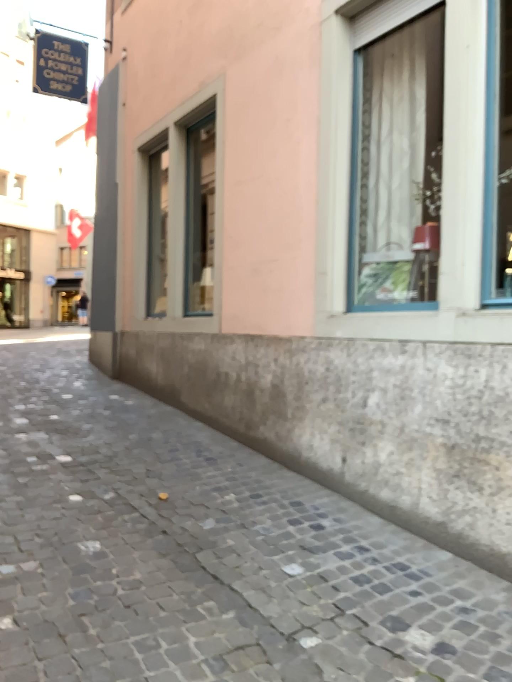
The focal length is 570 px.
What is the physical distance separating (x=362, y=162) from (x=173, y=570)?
2.86m

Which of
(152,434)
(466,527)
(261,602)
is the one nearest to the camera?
(261,602)

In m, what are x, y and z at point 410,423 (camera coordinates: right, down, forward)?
(0.86, 0.47, 3.20)

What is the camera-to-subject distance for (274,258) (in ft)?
14.6

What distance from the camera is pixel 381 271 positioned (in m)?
3.89

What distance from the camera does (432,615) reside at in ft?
7.70

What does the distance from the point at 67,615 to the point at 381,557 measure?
1475 mm

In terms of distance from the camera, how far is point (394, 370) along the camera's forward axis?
10.9ft

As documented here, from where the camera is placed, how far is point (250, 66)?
4773 mm

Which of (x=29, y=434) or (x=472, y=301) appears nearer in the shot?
(x=472, y=301)

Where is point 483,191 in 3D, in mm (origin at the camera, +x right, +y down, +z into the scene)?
(1175, -767, 2992)

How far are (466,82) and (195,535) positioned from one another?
2.75 metres

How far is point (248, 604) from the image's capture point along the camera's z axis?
238 cm

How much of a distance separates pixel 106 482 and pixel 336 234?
223 cm

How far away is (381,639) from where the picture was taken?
219 cm

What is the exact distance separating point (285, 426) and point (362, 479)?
0.87 meters

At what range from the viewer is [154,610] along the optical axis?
2268 mm

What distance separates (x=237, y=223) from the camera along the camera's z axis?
16.1ft

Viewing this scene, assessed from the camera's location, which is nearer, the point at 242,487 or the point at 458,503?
the point at 458,503

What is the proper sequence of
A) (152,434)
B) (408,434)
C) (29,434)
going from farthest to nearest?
(152,434)
(29,434)
(408,434)

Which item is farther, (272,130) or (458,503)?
(272,130)

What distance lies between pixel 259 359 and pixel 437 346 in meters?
1.76

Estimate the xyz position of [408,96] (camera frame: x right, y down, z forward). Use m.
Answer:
(1.02, -1.65, 3.89)
